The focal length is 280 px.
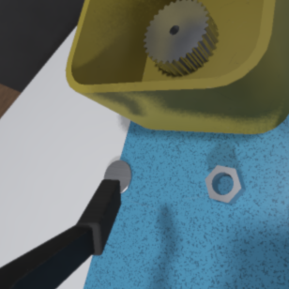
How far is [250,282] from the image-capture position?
14.6 centimetres

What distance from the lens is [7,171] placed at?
0.299 meters

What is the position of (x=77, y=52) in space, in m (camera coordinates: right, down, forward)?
(-0.039, -0.055, 0.171)

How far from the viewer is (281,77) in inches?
4.86

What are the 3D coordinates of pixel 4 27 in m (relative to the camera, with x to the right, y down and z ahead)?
(-0.248, -0.212, 0.531)

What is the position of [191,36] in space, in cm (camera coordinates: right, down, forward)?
(3.2, -7.2, 18.0)

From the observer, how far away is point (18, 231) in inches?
10.45

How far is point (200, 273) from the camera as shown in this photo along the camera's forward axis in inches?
6.40

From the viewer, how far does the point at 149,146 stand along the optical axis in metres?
0.206

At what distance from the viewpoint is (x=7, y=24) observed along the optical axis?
0.529m

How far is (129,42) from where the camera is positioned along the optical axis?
0.208 meters

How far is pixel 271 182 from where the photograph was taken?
5.95 inches
